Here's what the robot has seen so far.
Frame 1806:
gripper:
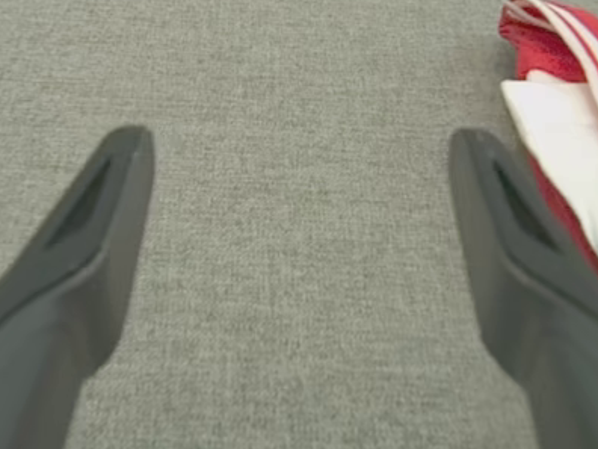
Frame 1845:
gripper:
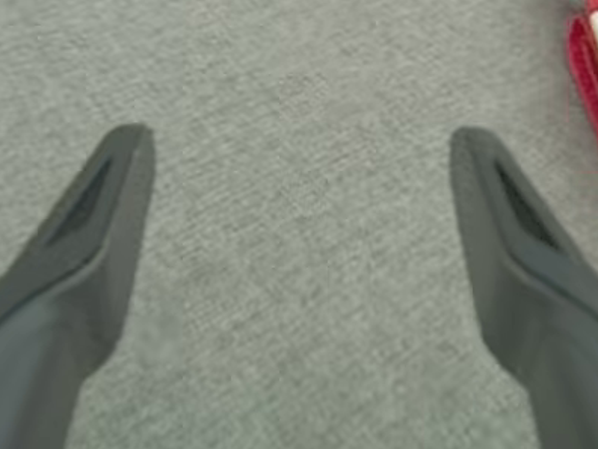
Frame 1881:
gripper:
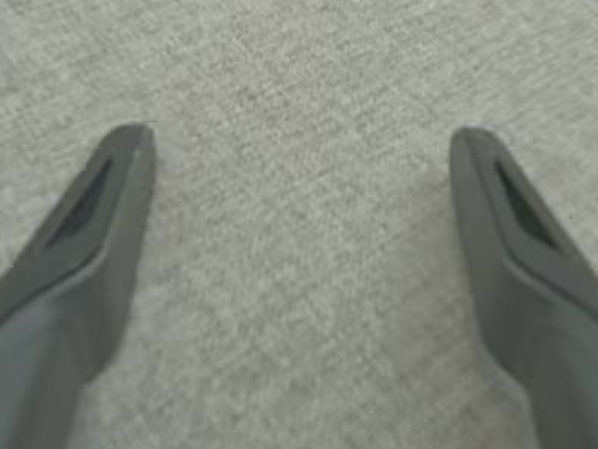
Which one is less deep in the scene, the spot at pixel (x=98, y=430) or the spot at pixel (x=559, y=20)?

spot at pixel (x=98, y=430)

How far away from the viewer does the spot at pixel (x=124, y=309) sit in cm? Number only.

8.6

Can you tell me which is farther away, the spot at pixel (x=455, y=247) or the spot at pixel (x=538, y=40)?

spot at pixel (x=538, y=40)

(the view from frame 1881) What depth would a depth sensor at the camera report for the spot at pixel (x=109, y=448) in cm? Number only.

8.0

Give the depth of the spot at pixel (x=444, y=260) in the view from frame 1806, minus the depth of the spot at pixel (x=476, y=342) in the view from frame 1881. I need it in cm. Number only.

10.2

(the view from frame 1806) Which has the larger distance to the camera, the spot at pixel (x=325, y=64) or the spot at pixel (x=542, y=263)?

spot at pixel (x=325, y=64)

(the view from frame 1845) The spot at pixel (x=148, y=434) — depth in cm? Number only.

12.0

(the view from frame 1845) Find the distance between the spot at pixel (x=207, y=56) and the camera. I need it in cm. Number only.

17.4

